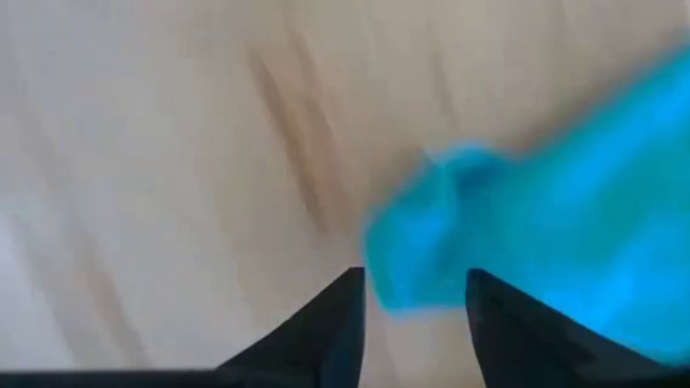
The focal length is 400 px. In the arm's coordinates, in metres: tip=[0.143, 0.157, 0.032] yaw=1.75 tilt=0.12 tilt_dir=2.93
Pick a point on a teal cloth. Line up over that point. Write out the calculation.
Teal cloth: at (619, 222)
Where the gripper would land: (413, 248)
Offset right in the image: about 0.077 m
Offset up in the image: about 0.008 m
Image right, in the arm's axes = (cos(yaw), sin(yaw)) = (cos(1.75), sin(1.75)) = (-0.178, 0.984)
Image up, in the arm's axes = (-sin(yaw), cos(yaw)) = (-0.984, -0.178)
Move = offset right * image right + offset up * image up = 0.077 * (-0.178, 0.984) + 0.008 * (-0.984, -0.178) = (-0.022, 0.074) m
Goal = tip + move = (0.143, 0.157) + (-0.022, 0.074) = (0.121, 0.231) m
Distance to move = sqrt((-0.022)^2 + 0.074^2) = 0.077 m
Lined up to begin with (within 0.02 m)? 0.077 >= 0.02, so no
